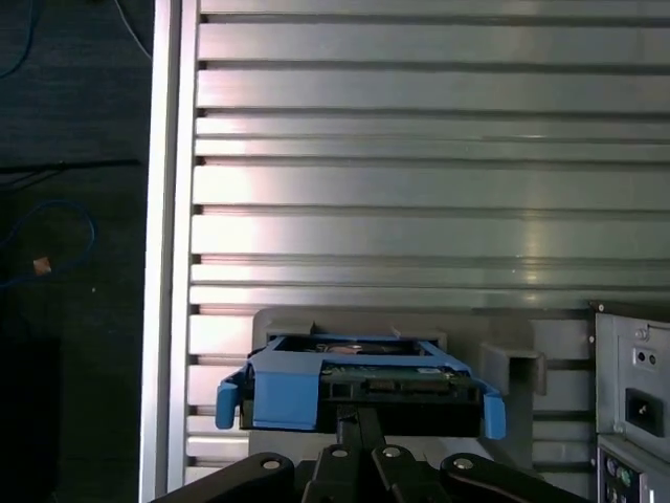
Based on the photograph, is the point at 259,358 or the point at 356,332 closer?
the point at 259,358

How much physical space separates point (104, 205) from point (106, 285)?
0.23 m

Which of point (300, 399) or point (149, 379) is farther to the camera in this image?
point (149, 379)

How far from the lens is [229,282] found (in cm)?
33.1

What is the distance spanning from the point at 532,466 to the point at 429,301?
0.15 meters

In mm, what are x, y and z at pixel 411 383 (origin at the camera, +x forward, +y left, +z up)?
(175, -32, -53)

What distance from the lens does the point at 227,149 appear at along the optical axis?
13.19 inches

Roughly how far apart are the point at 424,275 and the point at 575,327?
12.6 centimetres

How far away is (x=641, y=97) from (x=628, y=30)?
5.6 cm

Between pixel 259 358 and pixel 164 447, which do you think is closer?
pixel 259 358

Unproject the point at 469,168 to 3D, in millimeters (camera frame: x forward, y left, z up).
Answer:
(333, -108, 71)

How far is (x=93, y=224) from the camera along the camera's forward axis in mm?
1159

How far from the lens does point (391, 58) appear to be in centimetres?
33.5

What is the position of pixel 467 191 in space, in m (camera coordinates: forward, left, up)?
(0.331, -0.106, 0.052)

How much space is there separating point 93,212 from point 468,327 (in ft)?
3.83

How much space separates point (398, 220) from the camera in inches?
12.98

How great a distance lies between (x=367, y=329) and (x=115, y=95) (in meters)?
1.21

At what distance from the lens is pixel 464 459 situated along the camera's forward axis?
0.353 ft

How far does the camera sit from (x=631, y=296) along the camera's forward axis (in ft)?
1.07

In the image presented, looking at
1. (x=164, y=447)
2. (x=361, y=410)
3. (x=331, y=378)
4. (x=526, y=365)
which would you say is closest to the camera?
(x=361, y=410)

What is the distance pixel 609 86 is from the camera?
333 millimetres

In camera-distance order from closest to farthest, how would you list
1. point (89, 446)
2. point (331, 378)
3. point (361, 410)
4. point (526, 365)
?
point (361, 410) → point (331, 378) → point (526, 365) → point (89, 446)

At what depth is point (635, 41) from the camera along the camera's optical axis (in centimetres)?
33.4
